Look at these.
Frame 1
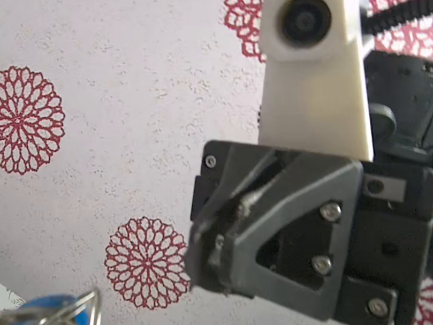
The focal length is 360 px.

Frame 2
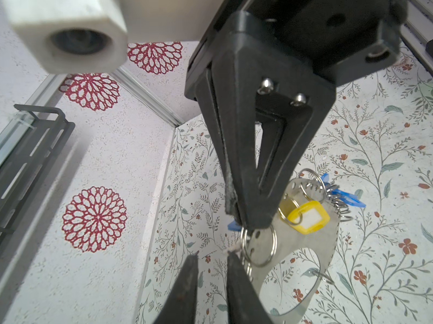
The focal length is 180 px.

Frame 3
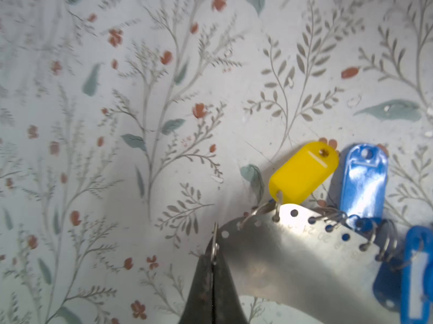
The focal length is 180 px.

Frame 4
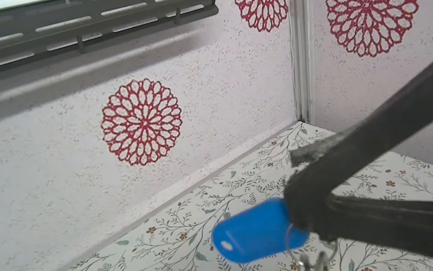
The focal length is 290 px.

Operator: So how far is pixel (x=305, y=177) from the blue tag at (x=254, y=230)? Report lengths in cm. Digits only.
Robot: 3.1
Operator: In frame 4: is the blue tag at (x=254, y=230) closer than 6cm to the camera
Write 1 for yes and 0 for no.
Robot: 0
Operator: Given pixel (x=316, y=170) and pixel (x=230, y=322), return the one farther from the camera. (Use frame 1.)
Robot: pixel (x=230, y=322)
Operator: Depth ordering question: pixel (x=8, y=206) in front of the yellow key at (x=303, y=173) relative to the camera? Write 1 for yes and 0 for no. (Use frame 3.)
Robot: 0
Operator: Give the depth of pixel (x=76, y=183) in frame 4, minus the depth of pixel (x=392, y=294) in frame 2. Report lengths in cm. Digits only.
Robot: 31.4
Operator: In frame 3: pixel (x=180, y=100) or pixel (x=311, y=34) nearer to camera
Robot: pixel (x=311, y=34)
